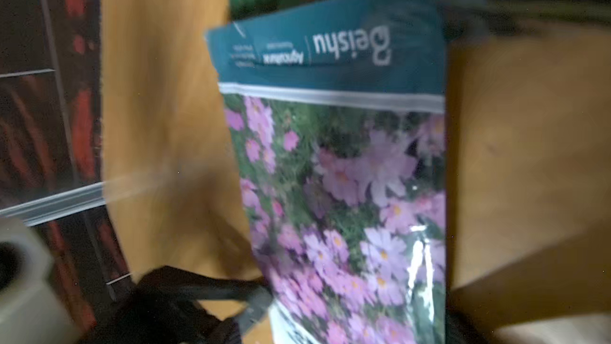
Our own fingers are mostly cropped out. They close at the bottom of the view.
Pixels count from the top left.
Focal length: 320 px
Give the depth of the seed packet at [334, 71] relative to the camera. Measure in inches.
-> 4 in
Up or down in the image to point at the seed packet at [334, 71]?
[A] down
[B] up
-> B
